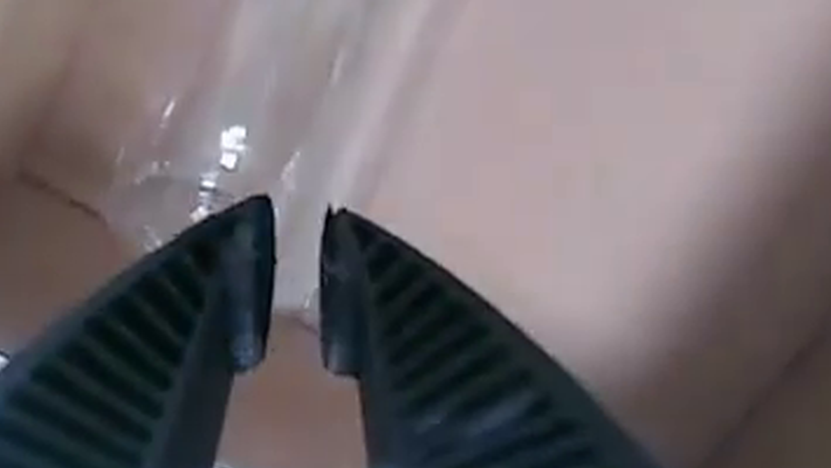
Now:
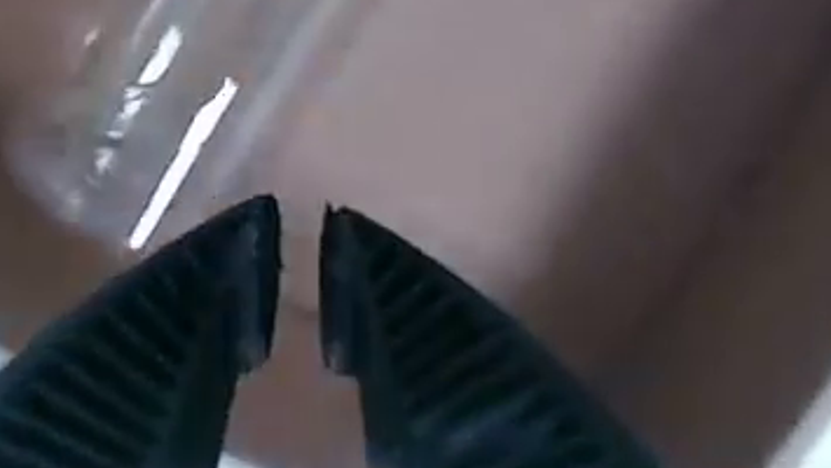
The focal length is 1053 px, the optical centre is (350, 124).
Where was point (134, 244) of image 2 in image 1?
hidden
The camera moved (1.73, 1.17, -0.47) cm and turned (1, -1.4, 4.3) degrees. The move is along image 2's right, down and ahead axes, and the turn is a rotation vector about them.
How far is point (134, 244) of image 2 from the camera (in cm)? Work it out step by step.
Match in image 1: hidden, so can't triangulate
Depth by eye ≈ 19.6 cm
